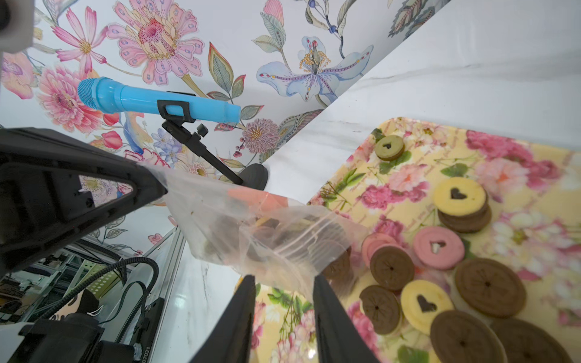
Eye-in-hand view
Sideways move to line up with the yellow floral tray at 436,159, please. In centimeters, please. 14.5 right
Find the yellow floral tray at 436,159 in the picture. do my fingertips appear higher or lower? lower
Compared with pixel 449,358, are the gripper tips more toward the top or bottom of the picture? top
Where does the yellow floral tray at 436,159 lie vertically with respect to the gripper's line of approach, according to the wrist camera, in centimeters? 1.3 up
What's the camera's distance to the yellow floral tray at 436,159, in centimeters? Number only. 19.4
